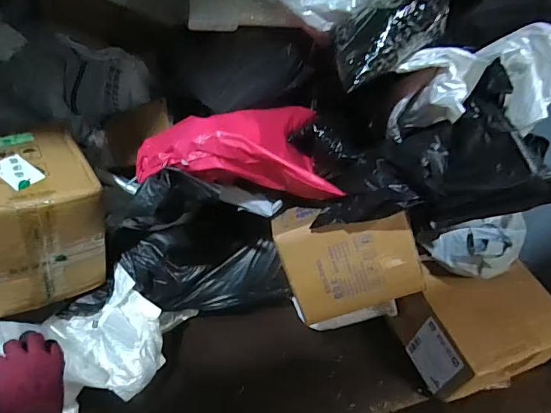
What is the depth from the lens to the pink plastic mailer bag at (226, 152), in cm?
50.4
